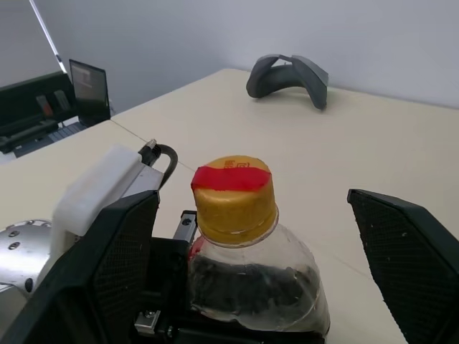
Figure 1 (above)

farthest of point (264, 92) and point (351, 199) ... point (264, 92)
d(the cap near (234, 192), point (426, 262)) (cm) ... 5.0
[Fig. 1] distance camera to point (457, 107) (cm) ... 48.6
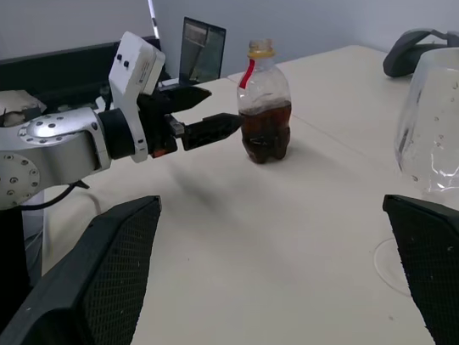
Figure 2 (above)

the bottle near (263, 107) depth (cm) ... 39.1
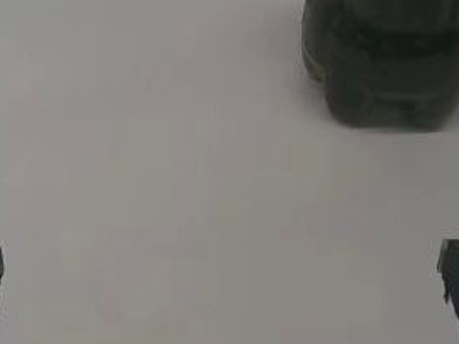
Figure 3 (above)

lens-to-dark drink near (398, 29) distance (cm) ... 20.7
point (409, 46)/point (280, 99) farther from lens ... point (280, 99)
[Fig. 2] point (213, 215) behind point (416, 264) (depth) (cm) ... 26.9
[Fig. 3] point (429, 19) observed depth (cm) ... 20.4
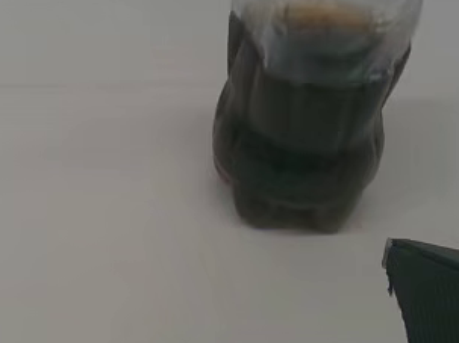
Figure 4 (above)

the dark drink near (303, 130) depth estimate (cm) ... 20.0
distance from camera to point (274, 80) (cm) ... 19.3
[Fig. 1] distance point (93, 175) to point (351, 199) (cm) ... 9.4
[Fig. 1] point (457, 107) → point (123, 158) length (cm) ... 59.0
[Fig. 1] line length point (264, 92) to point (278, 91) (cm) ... 5.0
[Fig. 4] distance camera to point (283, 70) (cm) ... 19.0
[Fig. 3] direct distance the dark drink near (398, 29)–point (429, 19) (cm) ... 0.9
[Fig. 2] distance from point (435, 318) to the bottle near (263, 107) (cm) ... 33.4
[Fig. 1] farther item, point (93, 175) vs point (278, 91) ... point (278, 91)
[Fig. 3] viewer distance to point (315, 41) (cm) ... 22.7
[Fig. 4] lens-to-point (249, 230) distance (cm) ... 23.7
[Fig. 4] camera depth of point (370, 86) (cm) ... 19.4
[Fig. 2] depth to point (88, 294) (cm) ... 5.9
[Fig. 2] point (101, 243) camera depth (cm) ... 6.8
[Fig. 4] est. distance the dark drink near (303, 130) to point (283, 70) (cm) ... 2.2
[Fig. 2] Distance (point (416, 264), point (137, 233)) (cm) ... 7.2
